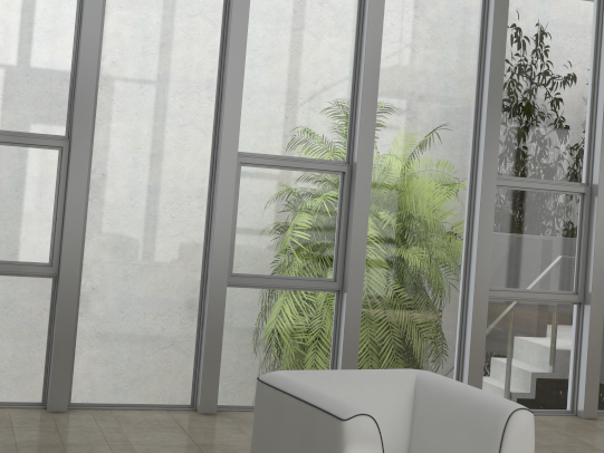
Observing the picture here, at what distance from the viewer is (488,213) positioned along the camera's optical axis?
6751 mm

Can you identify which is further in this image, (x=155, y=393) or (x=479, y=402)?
(x=155, y=393)

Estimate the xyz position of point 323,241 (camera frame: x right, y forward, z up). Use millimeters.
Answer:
(136, 6490, -95)

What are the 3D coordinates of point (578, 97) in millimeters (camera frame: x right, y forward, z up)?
(1962, 7074, 918)

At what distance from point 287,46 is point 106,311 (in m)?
2.03

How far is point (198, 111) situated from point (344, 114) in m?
0.99

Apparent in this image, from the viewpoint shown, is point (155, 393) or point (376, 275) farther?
point (376, 275)

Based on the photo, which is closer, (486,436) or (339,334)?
(486,436)

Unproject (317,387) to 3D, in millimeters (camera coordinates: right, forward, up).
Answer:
(54, 3630, -577)

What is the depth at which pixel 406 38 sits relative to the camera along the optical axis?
6.61 metres

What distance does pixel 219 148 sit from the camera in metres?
6.14

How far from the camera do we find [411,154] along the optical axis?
21.9ft

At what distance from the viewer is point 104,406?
6075 mm

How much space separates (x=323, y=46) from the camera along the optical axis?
641 cm

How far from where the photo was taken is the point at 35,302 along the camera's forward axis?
19.4 feet

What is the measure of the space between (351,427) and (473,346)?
362 cm

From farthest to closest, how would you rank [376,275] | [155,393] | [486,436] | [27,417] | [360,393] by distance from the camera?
1. [376,275]
2. [155,393]
3. [27,417]
4. [360,393]
5. [486,436]

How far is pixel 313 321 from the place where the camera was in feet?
21.3

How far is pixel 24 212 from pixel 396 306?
251cm

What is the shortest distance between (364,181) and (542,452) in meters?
1.94

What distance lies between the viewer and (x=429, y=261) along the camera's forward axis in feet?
22.2

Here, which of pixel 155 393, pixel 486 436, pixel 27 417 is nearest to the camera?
pixel 486 436

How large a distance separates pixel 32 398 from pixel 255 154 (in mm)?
2010
